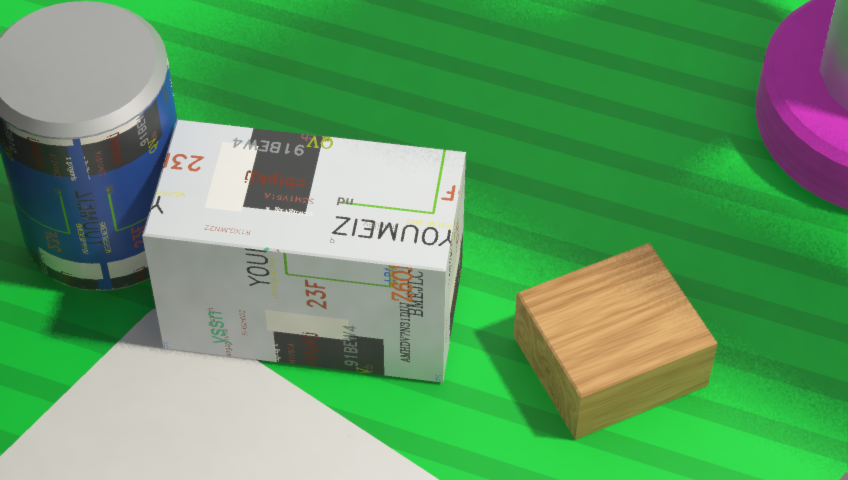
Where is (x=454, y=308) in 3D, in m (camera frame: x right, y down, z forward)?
(0.013, 0.029, 0.804)

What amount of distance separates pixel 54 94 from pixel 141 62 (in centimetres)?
3.7

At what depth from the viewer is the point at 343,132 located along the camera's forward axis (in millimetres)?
871

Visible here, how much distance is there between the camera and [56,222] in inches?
30.53

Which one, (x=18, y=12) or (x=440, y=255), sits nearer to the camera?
(x=440, y=255)

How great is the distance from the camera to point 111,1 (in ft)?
3.025

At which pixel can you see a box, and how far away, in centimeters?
[307,249], 72.8 centimeters

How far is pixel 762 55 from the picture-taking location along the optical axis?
90.2 centimetres

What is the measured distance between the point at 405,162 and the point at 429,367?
0.088 metres

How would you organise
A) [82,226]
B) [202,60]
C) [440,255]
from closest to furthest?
1. [440,255]
2. [82,226]
3. [202,60]

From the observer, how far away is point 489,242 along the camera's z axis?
0.833 meters

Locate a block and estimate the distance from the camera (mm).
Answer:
(613, 340), 761 mm

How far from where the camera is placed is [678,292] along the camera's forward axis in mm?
776

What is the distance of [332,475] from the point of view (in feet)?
2.490

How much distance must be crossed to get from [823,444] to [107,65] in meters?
0.329

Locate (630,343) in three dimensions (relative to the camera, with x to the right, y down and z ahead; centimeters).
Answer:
(8.4, 4.2, 76.0)

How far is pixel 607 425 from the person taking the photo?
0.773m

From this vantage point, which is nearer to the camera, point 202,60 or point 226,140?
point 226,140

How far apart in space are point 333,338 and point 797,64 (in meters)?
0.252
